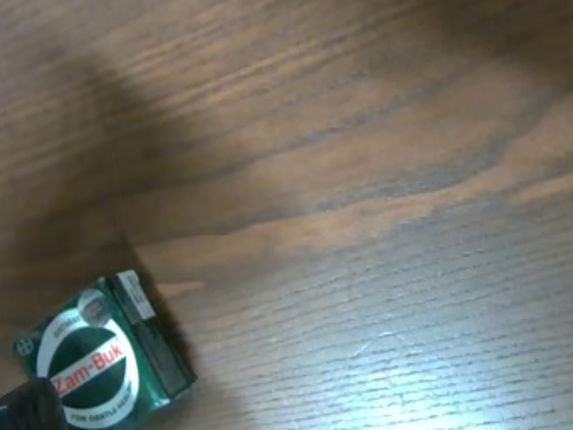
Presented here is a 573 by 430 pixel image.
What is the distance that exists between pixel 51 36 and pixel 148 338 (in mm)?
157

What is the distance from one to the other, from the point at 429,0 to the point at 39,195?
21.0 centimetres

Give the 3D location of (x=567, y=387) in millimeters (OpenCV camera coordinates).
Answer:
(108, 66, 202)

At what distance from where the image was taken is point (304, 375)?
9.44 inches

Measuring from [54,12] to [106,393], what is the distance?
185 millimetres

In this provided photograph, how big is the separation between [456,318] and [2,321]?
235 mm

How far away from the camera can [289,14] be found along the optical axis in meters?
0.233

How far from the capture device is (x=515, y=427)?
20.9 cm

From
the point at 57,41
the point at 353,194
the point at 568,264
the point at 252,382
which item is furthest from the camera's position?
the point at 57,41

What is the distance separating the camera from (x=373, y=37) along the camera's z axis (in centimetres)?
22.0

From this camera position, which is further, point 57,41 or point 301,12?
point 57,41

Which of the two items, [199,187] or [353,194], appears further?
[199,187]

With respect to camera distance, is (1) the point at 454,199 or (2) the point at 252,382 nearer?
(1) the point at 454,199

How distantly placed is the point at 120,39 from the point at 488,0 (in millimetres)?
167

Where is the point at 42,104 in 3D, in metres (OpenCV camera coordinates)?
(-0.122, -0.055, 0.281)

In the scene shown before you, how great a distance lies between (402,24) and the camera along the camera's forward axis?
0.709 ft

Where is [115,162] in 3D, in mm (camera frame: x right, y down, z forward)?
(-82, -26, 268)

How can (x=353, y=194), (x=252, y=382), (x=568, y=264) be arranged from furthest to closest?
(x=252, y=382)
(x=353, y=194)
(x=568, y=264)

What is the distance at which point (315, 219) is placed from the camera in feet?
0.768

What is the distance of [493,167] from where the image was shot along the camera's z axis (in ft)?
0.678

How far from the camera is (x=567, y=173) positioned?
0.198 m

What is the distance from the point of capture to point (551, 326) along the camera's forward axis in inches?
7.97

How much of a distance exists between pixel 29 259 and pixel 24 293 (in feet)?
0.060
